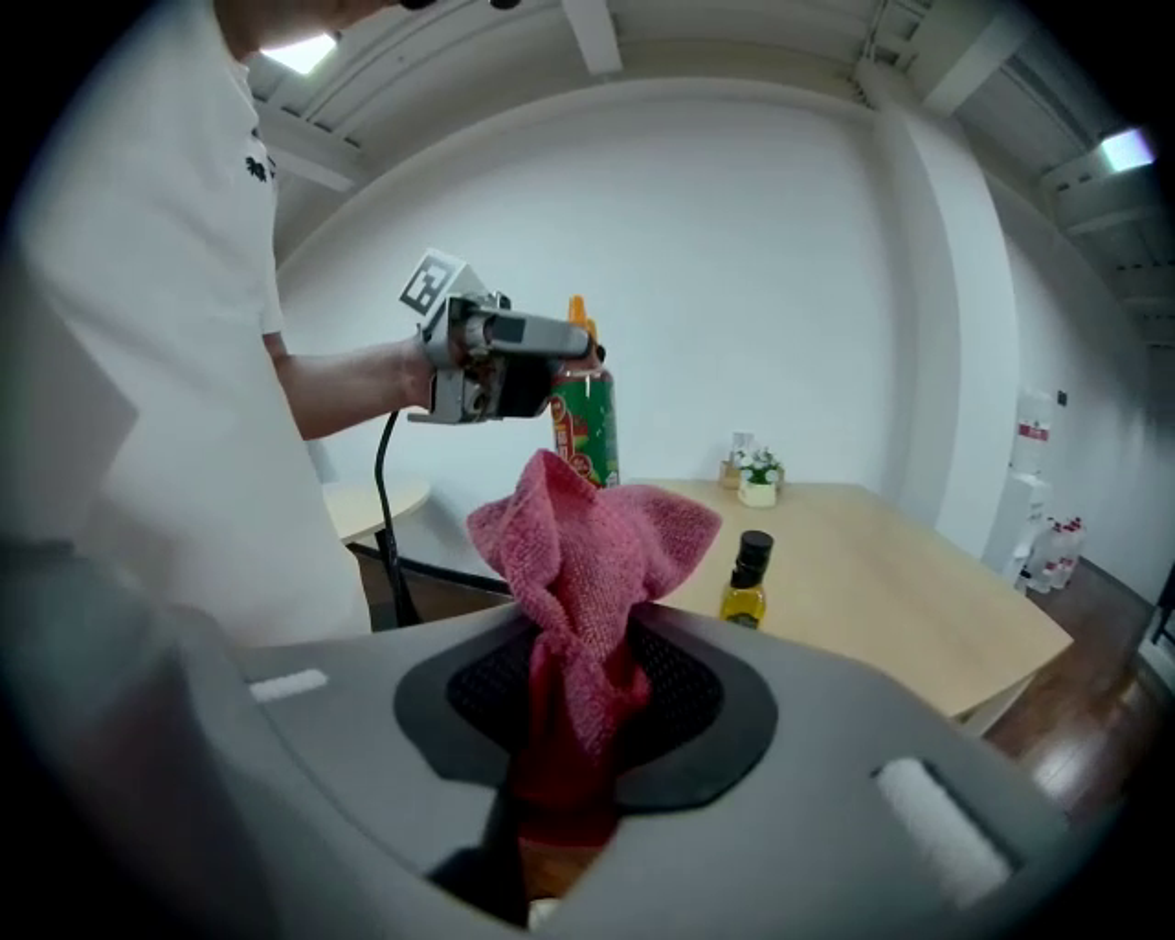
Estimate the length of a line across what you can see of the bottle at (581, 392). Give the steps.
True span ≈ 5.0 cm
Opposite edges: (554, 394), (614, 390)
Span in the image = √((614 − 554)² + (394 − 390)²) = 60 px
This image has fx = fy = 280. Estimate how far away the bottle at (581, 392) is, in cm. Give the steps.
Distance from the camera = focal length × true span / span in the image = 280 × 5.0 / 60 = 23.3 cm
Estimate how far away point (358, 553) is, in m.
2.031
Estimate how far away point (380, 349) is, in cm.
22.3
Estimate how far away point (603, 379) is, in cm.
21.9
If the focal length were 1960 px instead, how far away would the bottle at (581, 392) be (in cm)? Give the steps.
Distance from the camera = focal length × true span / span in the image = 1960 × 5.0 / 60 = 163.3 cm
